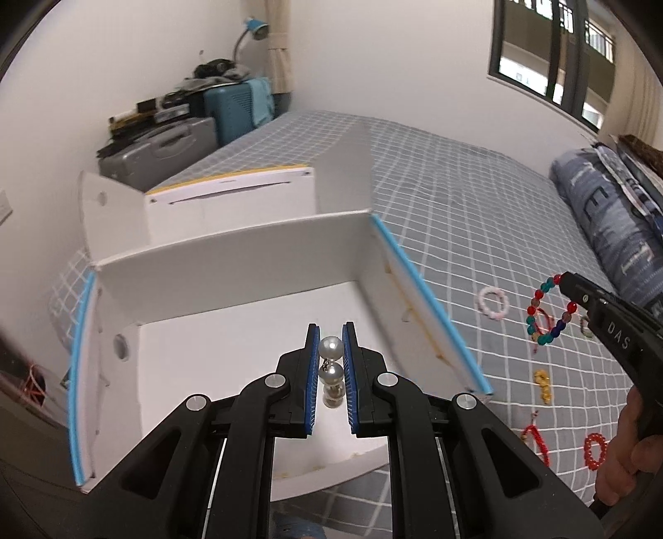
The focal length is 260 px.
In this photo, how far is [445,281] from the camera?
39.1 centimetres

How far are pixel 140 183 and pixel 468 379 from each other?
0.889m

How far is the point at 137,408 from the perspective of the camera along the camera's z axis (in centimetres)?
20.2

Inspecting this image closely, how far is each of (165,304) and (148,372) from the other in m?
0.091

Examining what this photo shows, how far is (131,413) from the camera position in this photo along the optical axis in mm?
185

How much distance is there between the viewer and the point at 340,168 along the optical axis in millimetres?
357

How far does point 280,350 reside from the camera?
0.933 feet

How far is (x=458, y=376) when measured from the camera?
0.182 meters

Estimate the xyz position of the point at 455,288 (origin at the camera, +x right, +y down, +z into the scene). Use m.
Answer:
(0.205, 0.026, 0.379)

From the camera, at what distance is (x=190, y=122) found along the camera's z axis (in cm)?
71.9

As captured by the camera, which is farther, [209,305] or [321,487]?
[209,305]

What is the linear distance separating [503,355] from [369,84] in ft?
3.974

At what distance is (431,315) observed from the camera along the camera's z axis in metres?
0.206

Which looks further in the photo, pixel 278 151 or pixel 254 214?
pixel 278 151

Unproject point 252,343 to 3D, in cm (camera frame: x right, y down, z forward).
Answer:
(-9.1, 8.4, 28.6)

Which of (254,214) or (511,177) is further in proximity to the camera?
(511,177)

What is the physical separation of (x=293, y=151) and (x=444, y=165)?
0.558 m

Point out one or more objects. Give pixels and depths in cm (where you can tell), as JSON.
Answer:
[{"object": "open white box", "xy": [232, 257], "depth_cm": 26.0}, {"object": "pink bracelet", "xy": [493, 303]}, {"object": "multicolour bracelet", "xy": [548, 311]}, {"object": "pearl strand", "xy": [331, 367]}, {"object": "bed", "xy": [414, 174], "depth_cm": 74.6}]
